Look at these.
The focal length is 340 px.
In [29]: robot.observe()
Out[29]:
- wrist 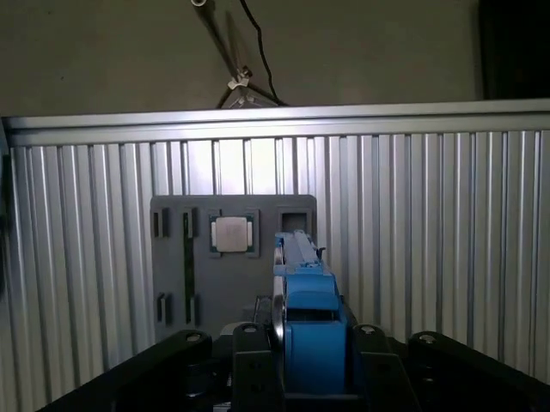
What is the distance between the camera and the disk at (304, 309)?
128mm
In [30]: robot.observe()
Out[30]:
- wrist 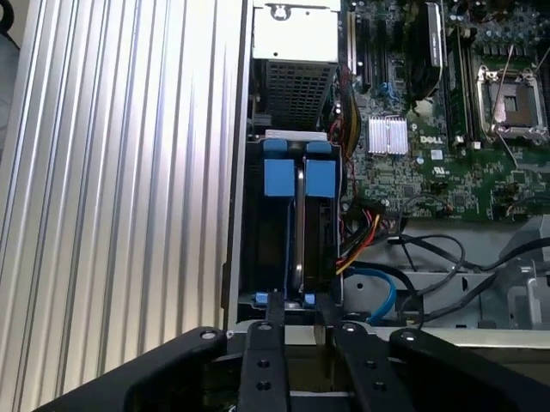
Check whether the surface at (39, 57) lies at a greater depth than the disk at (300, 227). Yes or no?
Yes
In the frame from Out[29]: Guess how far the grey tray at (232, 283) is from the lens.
427mm
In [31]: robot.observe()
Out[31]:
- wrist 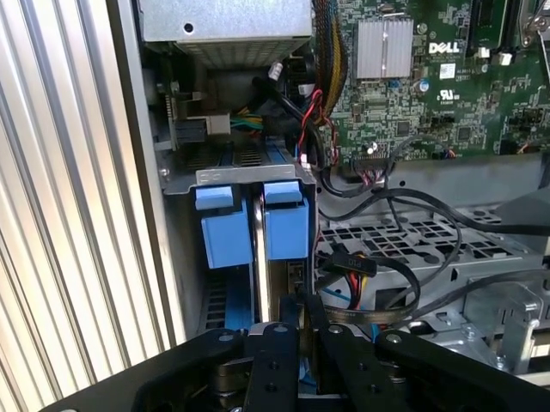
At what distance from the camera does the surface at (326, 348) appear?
103mm
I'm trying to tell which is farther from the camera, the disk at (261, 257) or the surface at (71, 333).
The surface at (71, 333)
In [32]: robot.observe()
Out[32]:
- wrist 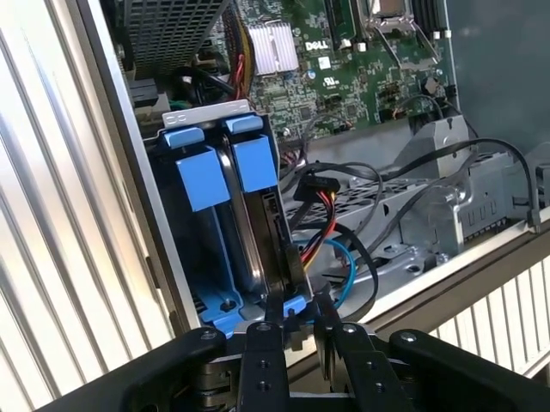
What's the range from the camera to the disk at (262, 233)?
189mm
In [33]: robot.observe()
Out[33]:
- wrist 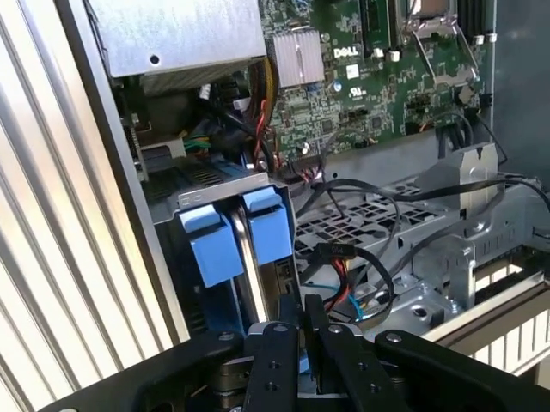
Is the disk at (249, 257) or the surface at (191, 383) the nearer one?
The surface at (191, 383)
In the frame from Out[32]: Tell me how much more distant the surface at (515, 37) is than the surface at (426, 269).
128mm
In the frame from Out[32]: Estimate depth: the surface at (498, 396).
80mm
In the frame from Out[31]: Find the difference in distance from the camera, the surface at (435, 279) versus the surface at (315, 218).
86mm
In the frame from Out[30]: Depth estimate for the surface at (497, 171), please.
392mm
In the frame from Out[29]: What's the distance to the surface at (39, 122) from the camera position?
425mm
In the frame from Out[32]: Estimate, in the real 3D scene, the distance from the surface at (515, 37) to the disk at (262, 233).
368mm
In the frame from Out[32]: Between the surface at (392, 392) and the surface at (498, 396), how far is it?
27mm
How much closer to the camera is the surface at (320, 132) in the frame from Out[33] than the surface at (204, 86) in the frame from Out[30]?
96mm
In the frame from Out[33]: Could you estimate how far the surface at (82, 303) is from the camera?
306mm
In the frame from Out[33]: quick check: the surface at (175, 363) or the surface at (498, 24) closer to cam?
The surface at (175, 363)
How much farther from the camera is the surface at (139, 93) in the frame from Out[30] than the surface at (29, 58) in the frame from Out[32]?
146mm
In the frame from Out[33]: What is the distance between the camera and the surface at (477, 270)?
341mm
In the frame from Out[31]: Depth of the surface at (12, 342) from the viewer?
353mm
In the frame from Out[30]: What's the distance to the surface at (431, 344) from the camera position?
101mm
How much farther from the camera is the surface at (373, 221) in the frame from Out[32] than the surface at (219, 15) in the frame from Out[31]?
168mm
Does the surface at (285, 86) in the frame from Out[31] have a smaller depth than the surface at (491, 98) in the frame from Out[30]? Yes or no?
Yes
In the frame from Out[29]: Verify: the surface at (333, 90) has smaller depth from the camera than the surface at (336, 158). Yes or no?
No
